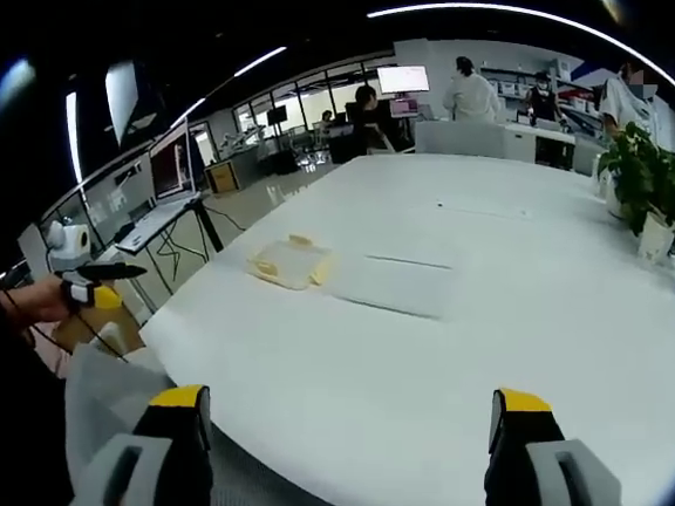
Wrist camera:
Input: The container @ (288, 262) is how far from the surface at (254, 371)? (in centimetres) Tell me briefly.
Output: Taking depth into account, the surface at (254, 371) and the container @ (288, 262) are 22.7 cm apart.
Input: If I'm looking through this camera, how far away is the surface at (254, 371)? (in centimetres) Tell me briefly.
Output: The surface at (254, 371) is at a depth of 28.1 cm.
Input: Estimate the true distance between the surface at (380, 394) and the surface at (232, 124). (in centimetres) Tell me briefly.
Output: The surface at (380, 394) and the surface at (232, 124) sit about 690.0 cm from each other.
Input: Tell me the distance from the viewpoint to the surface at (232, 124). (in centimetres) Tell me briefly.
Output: The estimated depth of the surface at (232, 124) from the camera is 543.2 cm.
